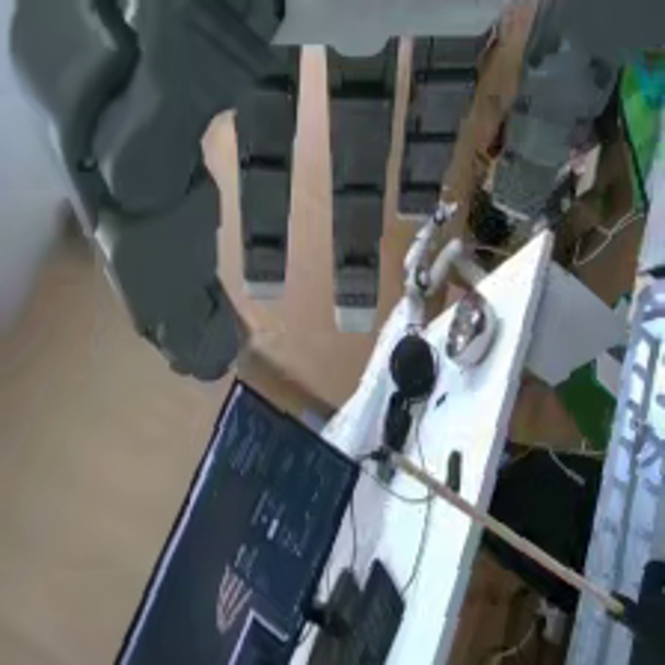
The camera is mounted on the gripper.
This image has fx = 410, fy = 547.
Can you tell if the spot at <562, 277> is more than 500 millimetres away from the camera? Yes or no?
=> yes
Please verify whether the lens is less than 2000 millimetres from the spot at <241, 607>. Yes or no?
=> yes
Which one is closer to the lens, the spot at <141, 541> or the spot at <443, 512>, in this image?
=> the spot at <443, 512>
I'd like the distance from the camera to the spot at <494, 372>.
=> approximately 687 millimetres
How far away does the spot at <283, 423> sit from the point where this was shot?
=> approximately 921 millimetres
